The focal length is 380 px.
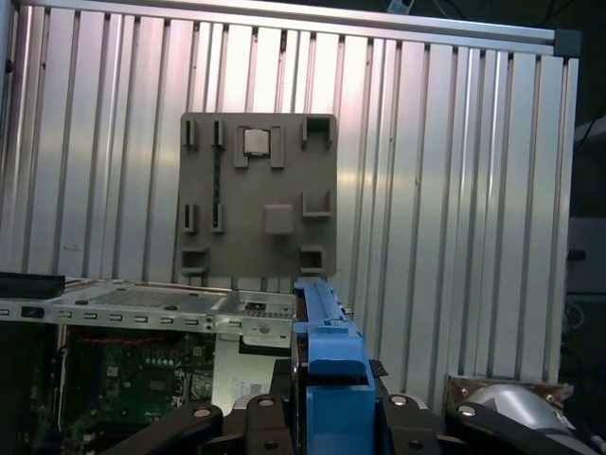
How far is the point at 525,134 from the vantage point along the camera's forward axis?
52.1 centimetres

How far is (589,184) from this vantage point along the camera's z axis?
4.373ft

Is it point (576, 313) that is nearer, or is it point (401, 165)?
point (401, 165)

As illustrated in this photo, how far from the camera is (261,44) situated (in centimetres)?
51.0

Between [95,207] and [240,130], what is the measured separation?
0.219 metres

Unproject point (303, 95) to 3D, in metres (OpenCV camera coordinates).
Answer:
(0.003, -0.188, 0.511)

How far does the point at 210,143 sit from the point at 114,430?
0.390 meters

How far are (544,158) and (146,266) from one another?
1.866ft

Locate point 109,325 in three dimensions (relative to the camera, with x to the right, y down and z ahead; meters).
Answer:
(-0.168, 0.081, 0.326)

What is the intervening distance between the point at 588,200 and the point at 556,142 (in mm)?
1052

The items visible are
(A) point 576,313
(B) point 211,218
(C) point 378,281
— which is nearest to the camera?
(B) point 211,218

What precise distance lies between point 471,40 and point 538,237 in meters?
0.291

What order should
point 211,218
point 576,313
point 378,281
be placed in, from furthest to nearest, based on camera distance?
1. point 576,313
2. point 378,281
3. point 211,218

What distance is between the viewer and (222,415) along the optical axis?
0.355 ft

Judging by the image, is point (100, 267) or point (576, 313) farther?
point (576, 313)

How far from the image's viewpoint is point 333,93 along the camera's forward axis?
51.3 centimetres

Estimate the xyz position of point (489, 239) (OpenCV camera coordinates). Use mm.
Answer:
(259, 9, 516)

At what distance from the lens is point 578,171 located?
1.329 meters

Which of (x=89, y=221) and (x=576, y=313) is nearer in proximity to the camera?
(x=89, y=221)

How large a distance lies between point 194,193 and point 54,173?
0.627 feet

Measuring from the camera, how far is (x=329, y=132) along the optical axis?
483 mm

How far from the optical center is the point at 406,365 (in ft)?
1.668

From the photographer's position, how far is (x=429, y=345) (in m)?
0.510
